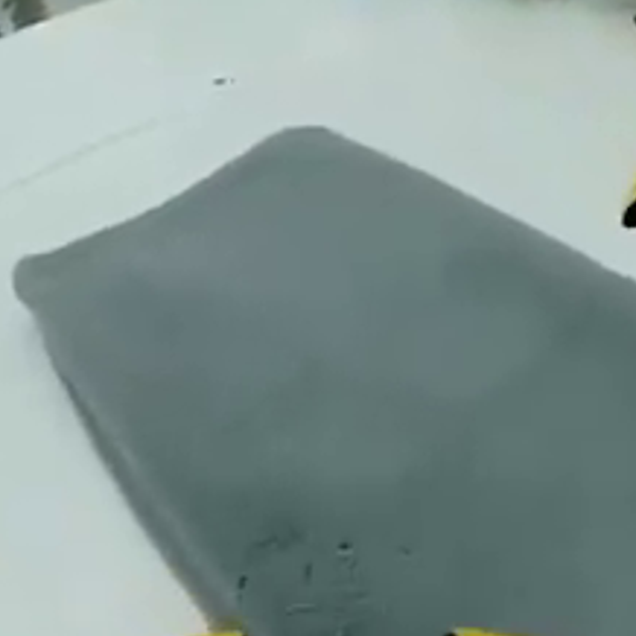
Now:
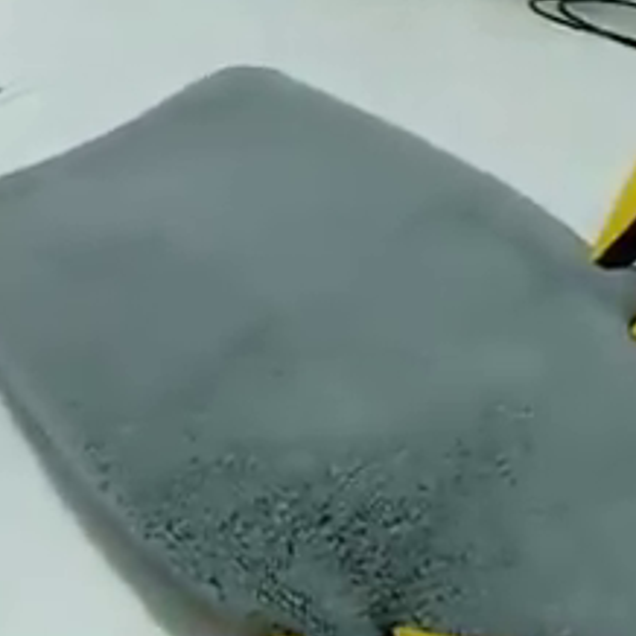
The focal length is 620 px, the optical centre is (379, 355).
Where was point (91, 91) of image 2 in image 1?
[310, 86]
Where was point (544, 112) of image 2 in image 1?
out of view
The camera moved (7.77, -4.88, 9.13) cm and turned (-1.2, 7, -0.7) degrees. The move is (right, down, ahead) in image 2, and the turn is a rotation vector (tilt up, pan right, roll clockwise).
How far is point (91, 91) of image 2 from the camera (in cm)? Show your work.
Match in image 1: (310, 86)
Lens distortion: too large to triangulate
Estimated depth ≈ 33.1 cm
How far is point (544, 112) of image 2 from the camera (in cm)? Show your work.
Match in image 1: out of view, so can't triangulate
Estimated depth ≈ 33.7 cm
